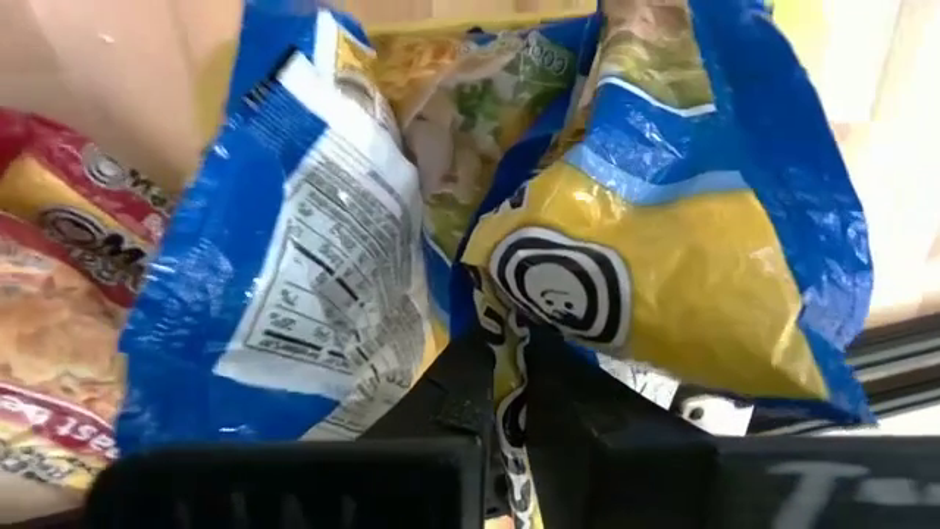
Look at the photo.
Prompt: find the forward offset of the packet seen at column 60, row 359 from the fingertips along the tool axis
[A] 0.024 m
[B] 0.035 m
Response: [B]

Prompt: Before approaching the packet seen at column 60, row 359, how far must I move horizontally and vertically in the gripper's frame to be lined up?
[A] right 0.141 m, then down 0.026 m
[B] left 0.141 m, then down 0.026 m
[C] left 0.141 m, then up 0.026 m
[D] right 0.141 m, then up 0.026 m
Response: [B]

